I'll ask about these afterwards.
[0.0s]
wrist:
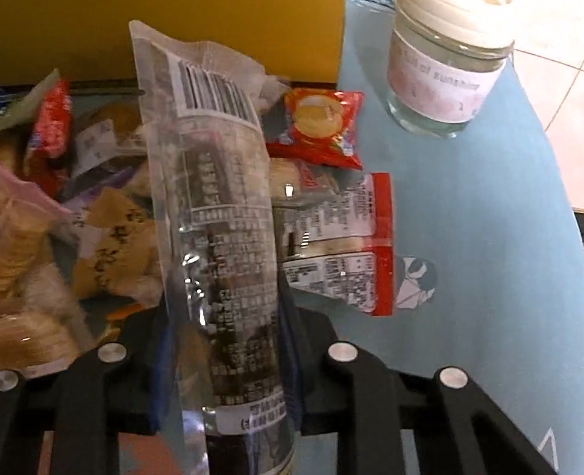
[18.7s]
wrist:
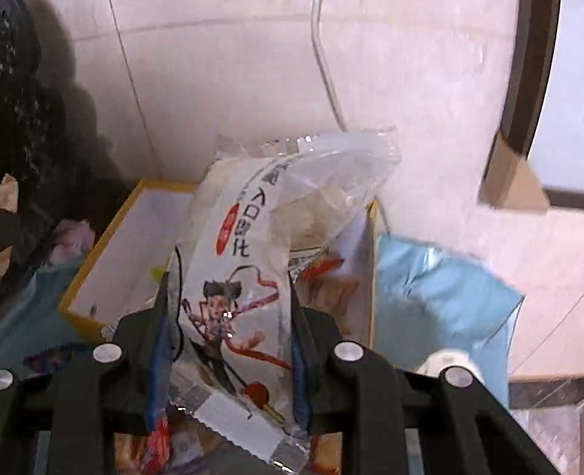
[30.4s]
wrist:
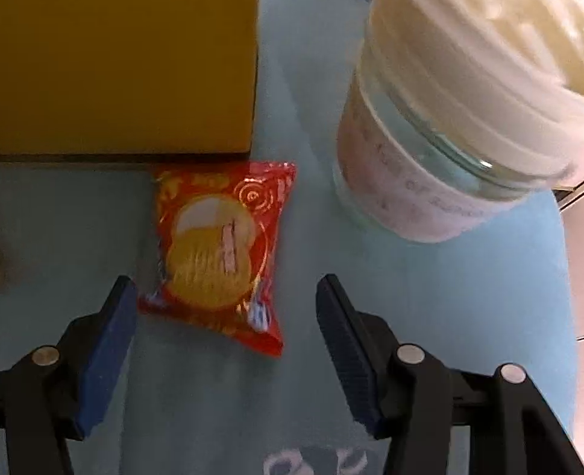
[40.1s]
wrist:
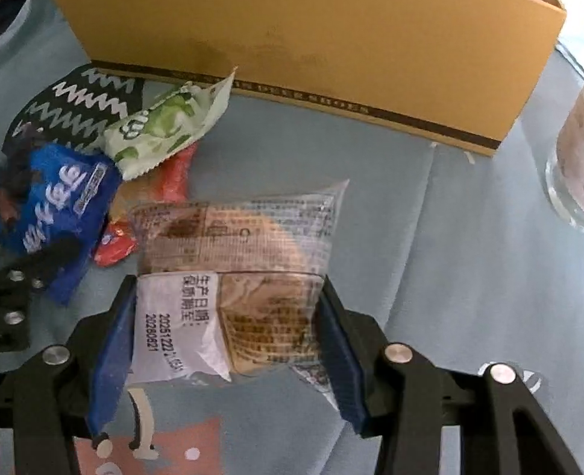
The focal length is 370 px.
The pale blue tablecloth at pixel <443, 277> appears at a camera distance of 18.9 centimetres.
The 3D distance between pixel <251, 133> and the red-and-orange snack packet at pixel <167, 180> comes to 6.6 centimetres.
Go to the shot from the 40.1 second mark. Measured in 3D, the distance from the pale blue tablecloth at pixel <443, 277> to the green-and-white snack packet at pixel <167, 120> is 17.5 centimetres.
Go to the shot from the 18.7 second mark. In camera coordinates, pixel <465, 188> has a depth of 45.0 centimetres.
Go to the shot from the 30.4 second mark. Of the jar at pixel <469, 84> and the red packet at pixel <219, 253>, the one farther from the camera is the red packet.
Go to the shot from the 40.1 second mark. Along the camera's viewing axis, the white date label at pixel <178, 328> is 9.7 centimetres out.
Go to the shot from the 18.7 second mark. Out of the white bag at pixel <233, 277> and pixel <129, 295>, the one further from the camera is pixel <129, 295>.
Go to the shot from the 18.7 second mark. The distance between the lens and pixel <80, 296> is 37.2 centimetres.
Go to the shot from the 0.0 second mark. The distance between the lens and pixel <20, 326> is 13.4 centimetres.
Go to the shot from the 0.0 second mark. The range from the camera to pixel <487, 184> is 23.7 centimetres.
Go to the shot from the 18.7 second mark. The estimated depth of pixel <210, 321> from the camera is 10.5 centimetres.
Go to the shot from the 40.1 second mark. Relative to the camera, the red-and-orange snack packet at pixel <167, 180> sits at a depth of 19.3 centimetres.
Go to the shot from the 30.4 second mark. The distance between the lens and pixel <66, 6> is 6.9 centimetres.
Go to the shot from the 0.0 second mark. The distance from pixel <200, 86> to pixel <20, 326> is 13.6 centimetres.
